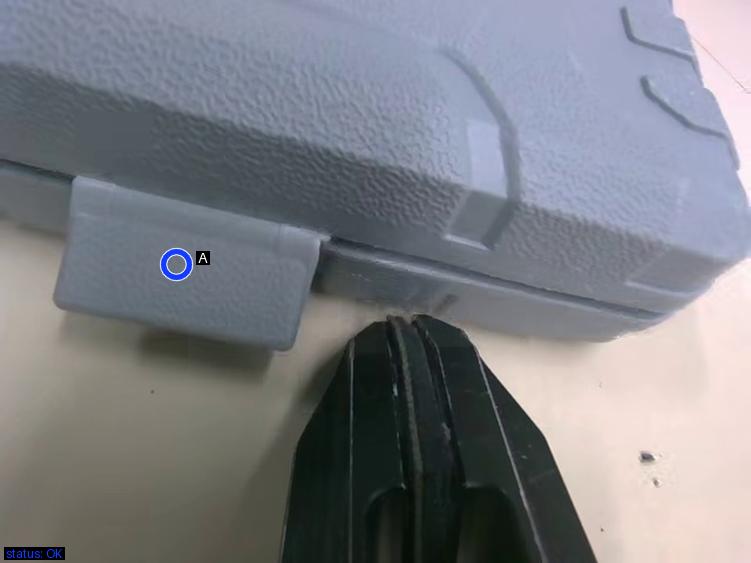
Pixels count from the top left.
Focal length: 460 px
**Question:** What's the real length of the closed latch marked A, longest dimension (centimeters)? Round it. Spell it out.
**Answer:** Four centimetres

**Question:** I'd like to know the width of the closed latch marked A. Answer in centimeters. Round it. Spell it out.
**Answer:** Two centimetres

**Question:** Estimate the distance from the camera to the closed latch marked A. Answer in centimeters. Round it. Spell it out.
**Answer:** Seven centimetres

